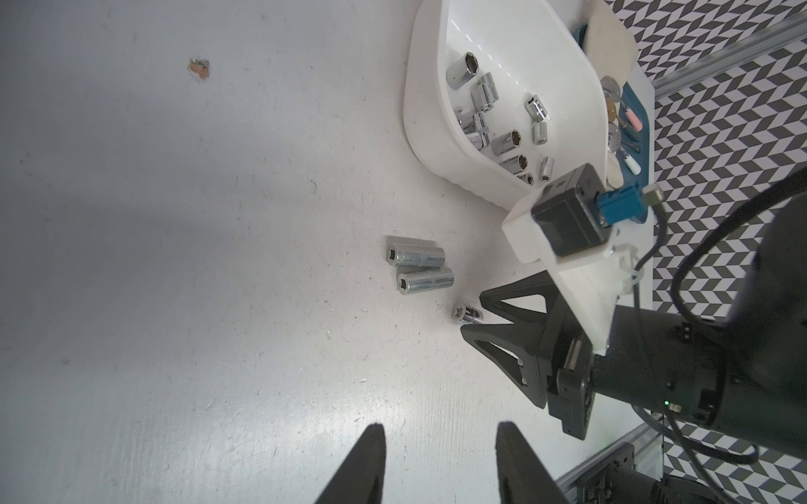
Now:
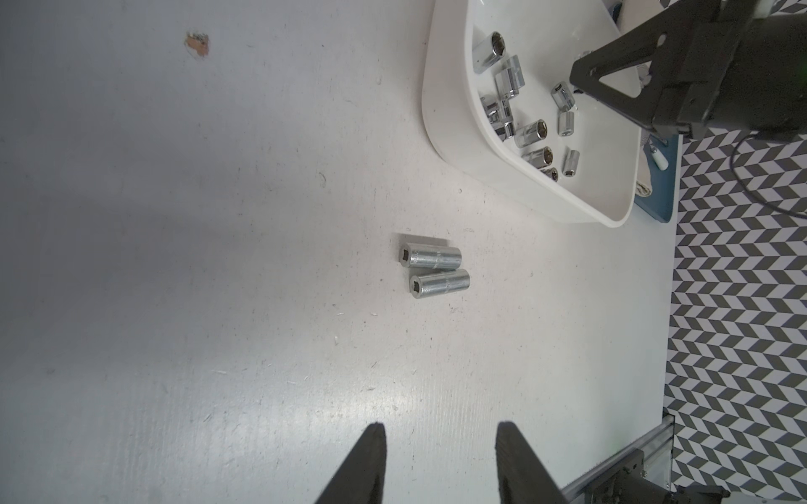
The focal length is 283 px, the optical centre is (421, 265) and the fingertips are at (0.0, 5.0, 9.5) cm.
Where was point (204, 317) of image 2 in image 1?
[206, 312]
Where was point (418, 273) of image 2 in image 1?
[404, 271]
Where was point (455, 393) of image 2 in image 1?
[444, 386]
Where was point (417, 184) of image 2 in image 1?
[402, 190]
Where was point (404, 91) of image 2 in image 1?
[387, 106]
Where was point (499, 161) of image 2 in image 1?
[474, 166]
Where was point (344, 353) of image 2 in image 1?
[337, 347]
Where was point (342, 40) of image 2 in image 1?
[330, 62]
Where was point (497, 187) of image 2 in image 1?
[476, 192]
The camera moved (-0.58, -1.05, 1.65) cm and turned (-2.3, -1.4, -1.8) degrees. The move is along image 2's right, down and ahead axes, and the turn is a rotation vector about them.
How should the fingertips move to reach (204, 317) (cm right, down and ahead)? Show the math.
Match in image 1: (206, 312)
Lens distortion: small
Corrected for the turn = (206, 312) rotated by (2.3, 1.4, 1.8) degrees = (217, 293)
Disparity in y = 293 − 317 = -24 px
Pixels from centre = 293 − 265 = 28 px
Depth = (focal length × move down − pixels from centre × move ahead) / disparity = (283 × (-1.05) − 28 × 1.65) / (-24) = (-297.15 − 46.2) / (-24) = -343.35 / (-24) = 14.3 cm
Right of the camera = (x − centre x) × depth / focal length = (204 − 421) × 14.3 / 283 = -11.0 cm
Down from the camera = (y − centre y) × depth / focal length = (317 − 265) × 14.3 / 283 = 2.6 cm
From the fingertips = (right, down, depth) − fingertips = (-11.0, 2.6, 14.3) − (0.0, 5.0, 9.5) = (-11.0, -2.4, 4.8) cm
Between the fingers? no
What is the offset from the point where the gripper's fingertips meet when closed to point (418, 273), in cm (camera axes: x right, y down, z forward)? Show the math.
Match in image 1: (404, 271)
Lens distortion: small, but non-square pixels can throw off triangulation
Depth by eye ≈ 22.3 cm
Right of the camera = (x − centre x) × depth / focal length = (418 − 421) × 22.3 / 283 = -0.2 cm
Down from the camera = (y − centre y) × depth / focal length = (273 − 265) × 22.3 / 283 = 0.6 cm
From the fingertips = (right, down, depth) − fingertips = (-0.2, 0.6, 22.3) − (0.0, 5.0, 9.5) = (-0.2, -4.4, 12.8) cm
Between the fingers? no
